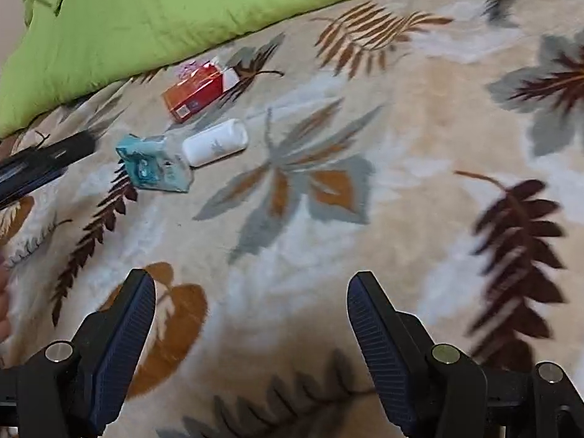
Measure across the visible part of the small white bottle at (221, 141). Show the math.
True size ≈ 6.5 cm
Edges: (183, 157), (246, 131)
Apparent size = √((246 − 183)² + (157 − 131)²) = 68 px
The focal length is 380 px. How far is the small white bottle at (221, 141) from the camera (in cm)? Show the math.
Depth = focal length × true size ÷ apparent size = 380 × 6.5 ÷ 68 = 36.3 cm
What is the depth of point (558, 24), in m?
0.254
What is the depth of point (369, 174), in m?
0.265
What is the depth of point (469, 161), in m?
0.230
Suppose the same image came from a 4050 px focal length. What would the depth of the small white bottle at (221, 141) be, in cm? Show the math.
Depth = focal length × true size ÷ apparent size = 4050 × 6.5 ÷ 68 = 387.1 cm
